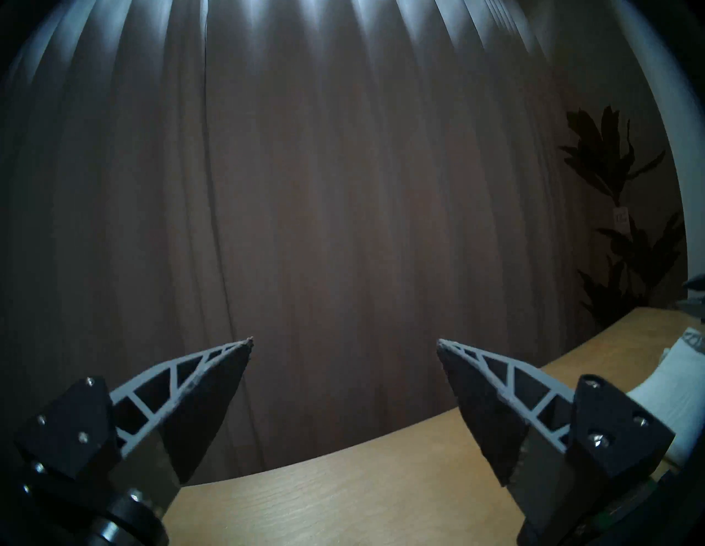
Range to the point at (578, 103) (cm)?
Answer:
The depth is 127 centimeters.
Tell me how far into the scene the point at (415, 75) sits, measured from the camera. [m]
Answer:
Estimated at 0.98 meters.
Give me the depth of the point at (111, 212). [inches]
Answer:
About 28 inches.
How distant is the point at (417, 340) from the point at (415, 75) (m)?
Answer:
~1.03 meters
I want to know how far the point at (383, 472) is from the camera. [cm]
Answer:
31 centimeters, roughly.
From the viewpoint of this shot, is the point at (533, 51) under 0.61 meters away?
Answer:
no
